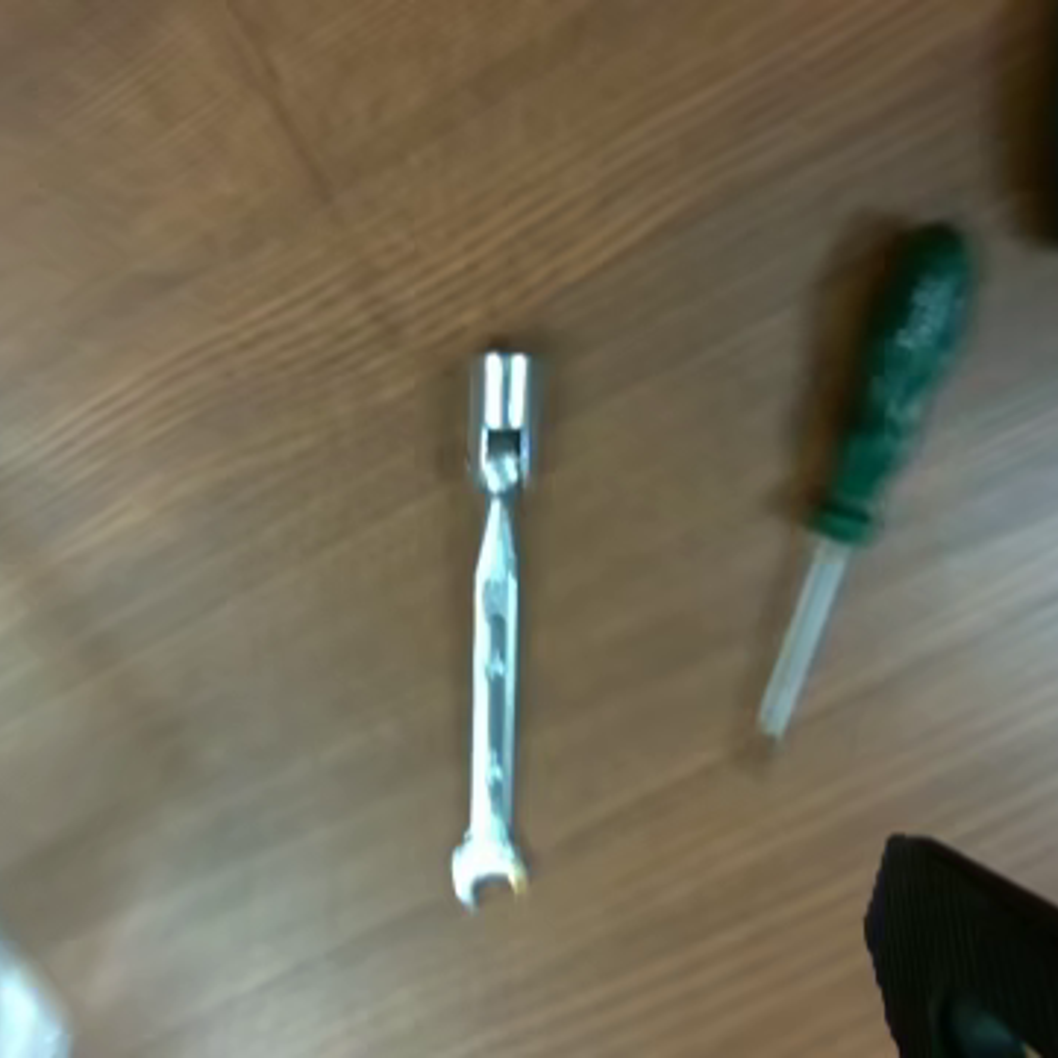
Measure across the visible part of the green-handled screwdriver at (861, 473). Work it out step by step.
Physical size ≈ 12.9 cm
Edges: (764, 733), (954, 227)
Apparent size = √((954 − 764)² + (733 − 227)²) = 540 px
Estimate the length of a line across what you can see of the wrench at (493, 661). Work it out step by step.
Physical size ≈ 14.1 cm
Edges: (489, 880), (499, 351)
Apparent size = √((499 − 489)² + (880 − 351)²) = 529 px
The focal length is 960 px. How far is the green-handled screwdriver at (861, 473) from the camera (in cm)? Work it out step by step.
Distance from the camera = focal length × physical size ÷ apparent size = 960 × 12.9 ÷ 540 = 22.9 cm
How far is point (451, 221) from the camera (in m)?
0.22
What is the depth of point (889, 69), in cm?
21.4
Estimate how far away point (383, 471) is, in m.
0.24
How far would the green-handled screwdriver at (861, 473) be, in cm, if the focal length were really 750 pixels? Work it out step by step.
Distance from the camera = focal length × physical size ÷ apparent size = 750 × 12.9 ÷ 540 = 17.9 cm
